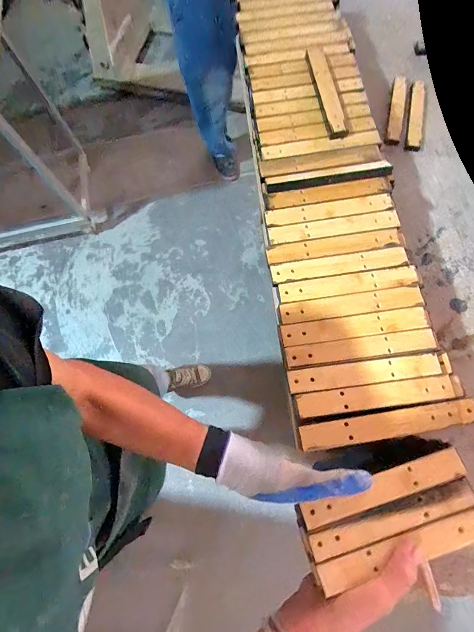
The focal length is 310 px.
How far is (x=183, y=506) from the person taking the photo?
1.23m

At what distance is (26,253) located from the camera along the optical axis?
171.6 centimetres

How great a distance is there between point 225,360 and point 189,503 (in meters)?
0.59

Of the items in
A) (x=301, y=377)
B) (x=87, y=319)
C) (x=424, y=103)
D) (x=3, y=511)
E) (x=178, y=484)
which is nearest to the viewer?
(x=3, y=511)

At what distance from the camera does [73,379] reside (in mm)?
310

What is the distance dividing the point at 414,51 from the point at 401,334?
0.82 m

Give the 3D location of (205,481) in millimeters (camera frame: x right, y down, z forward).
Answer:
(-128, 674, 1251)

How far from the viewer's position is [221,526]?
3.872ft

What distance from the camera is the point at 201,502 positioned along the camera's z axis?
122.4 centimetres

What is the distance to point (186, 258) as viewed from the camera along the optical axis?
1574 millimetres

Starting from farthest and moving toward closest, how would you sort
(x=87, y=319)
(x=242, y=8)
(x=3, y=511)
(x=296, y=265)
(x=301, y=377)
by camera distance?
1. (x=87, y=319)
2. (x=242, y=8)
3. (x=296, y=265)
4. (x=301, y=377)
5. (x=3, y=511)

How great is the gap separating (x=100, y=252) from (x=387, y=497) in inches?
65.98

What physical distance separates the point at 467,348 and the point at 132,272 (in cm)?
144.3

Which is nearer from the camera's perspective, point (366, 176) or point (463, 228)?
point (366, 176)

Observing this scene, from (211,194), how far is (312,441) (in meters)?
1.55

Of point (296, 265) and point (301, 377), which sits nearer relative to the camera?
point (301, 377)

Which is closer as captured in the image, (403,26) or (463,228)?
(463,228)

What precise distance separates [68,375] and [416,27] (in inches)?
41.56

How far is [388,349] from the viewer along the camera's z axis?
0.38m

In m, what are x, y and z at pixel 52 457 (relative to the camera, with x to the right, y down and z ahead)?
(-0.129, 0.099, 0.215)

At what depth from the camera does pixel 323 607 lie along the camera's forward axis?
30.5cm

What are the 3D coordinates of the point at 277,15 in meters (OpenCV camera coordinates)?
(0.076, -0.561, 0.575)

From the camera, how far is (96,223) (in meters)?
1.69
